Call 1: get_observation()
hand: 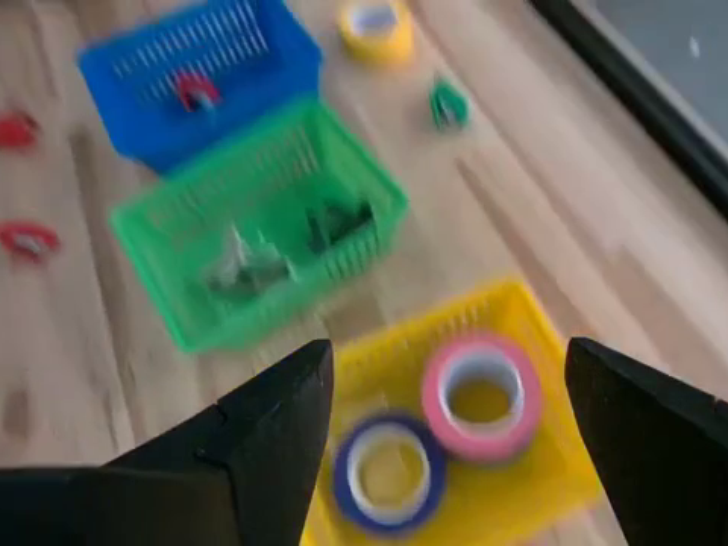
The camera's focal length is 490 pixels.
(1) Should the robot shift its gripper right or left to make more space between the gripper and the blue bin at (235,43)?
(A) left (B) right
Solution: B
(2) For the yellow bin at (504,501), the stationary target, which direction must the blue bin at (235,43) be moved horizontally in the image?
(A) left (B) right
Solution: B
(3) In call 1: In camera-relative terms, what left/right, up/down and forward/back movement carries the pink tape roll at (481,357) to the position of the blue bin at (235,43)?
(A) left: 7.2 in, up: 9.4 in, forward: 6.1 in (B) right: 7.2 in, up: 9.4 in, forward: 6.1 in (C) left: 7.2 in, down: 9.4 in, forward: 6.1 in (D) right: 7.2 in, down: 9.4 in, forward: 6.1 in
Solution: A
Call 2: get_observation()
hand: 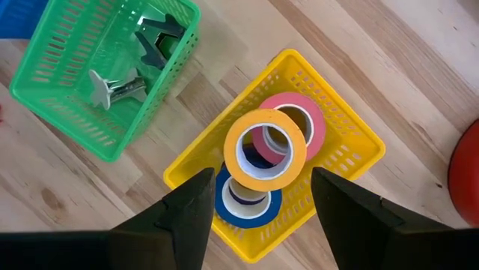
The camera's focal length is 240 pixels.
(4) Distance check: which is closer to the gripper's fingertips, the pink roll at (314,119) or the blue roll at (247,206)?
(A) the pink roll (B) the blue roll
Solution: A
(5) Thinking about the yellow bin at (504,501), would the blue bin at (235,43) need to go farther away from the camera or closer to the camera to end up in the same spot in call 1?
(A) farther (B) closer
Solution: B
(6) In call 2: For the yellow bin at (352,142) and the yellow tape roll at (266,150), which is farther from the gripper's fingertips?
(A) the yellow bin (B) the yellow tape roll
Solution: A
